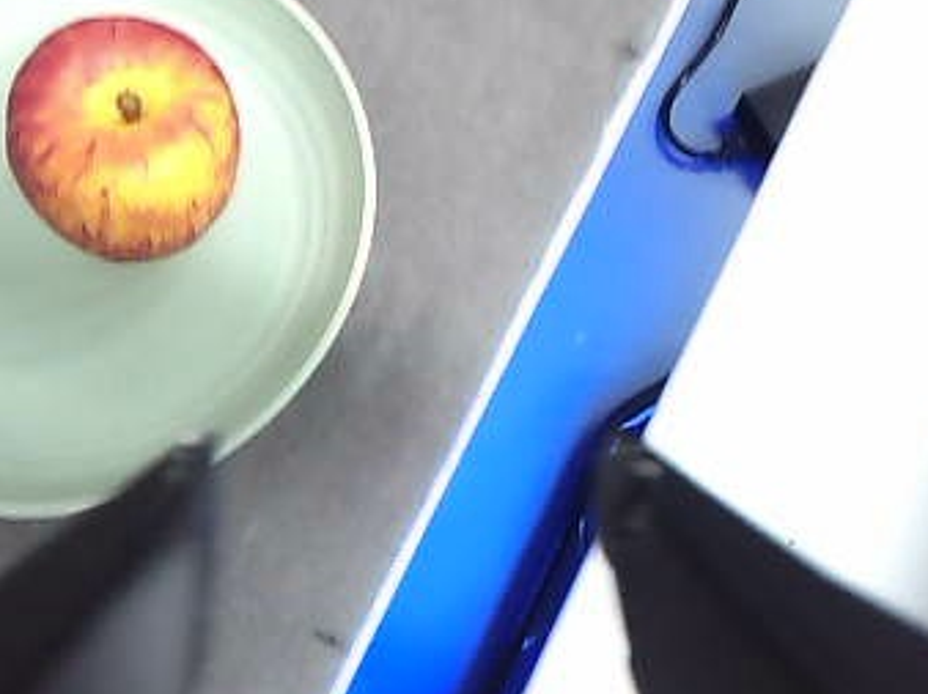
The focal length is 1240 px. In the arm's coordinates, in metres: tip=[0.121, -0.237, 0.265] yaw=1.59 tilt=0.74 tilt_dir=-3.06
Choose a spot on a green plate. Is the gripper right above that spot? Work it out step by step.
Green plate: at (1, 371)
Going straight down, the gripper lands at: (465, 632)
Gap right in the picture: about -0.148 m
Gap up in the picture: about 0.081 m
Picture right, in the arm's axes = (cos(yaw), sin(yaw)) = (cos(1.59), sin(1.59)) = (-0.019, 1.000)
Picture up, in the arm's axes = (-sin(yaw), cos(yaw)) = (-1.000, -0.019)
Move = gap right * picture right + gap up * picture up = -0.148 * (-0.019, 1.000) + 0.081 * (-1.000, -0.019) = (-0.078, -0.150) m
Target = tip + move = (0.121, -0.237) + (-0.078, -0.150) = (0.043, -0.387) m
Distance to move = sqrt((-0.078)^2 + (-0.150)^2) = 0.169 m
Lined up (within 0.02 m)? 0.169 >= 0.02, so no
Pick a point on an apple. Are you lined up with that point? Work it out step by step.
Apple: at (124, 138)
Going straight down, the gripper lands at: (465, 632)
Gap right in the picture: about -0.094 m
Gap up in the picture: about 0.131 m
Picture right, in the arm's axes = (cos(yaw), sin(yaw)) = (cos(1.59), sin(1.59)) = (-0.019, 1.000)
Picture up, in the arm's axes = (-sin(yaw), cos(yaw)) = (-1.000, -0.019)
Move = gap right * picture right + gap up * picture up = -0.094 * (-0.019, 1.000) + 0.131 * (-1.000, -0.019) = (-0.129, -0.096) m
Target = tip + move = (0.121, -0.237) + (-0.129, -0.096) = (-0.008, -0.333) m
Distance to move = sqrt((-0.129)^2 + (-0.096)^2) = 0.161 m
Lined up (within 0.02 m)? 0.161 >= 0.02, so no
